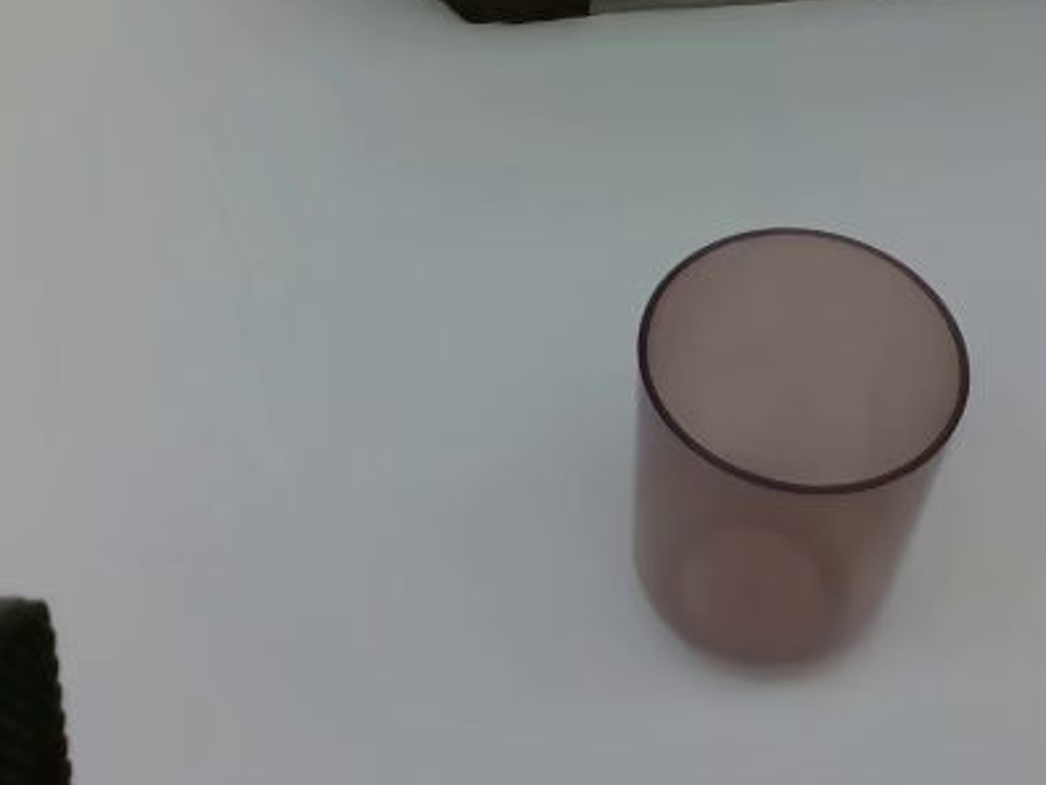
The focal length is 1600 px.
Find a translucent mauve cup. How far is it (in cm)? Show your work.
Location: (801, 358)
Endpoints: (796, 660), (807, 232)
Size in pixels = √((807 - 796)² + (660 - 232)²) = 428 px
True size ≈ 10.1 cm
Distance = focal length · true size / size in pixels = 1600 · 10.1 / 428 = 37.8 cm
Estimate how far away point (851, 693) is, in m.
0.387
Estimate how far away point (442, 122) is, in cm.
51.0
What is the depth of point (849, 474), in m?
0.387
